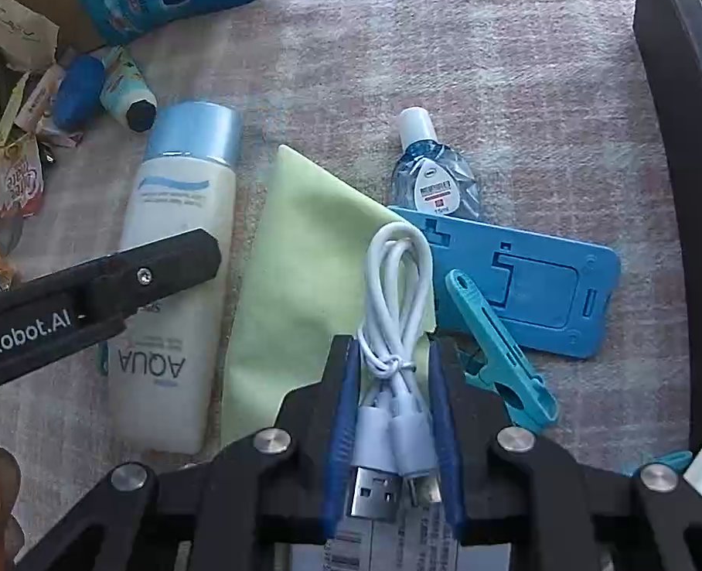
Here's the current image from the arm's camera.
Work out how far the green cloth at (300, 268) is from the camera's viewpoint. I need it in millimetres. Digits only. 146
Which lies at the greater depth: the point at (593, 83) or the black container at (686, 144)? point at (593, 83)
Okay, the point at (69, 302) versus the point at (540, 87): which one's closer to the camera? point at (69, 302)
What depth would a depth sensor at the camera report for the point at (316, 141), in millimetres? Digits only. 195
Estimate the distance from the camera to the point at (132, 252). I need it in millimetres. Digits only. 139
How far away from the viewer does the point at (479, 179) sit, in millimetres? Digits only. 166
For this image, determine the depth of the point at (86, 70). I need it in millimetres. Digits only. 244
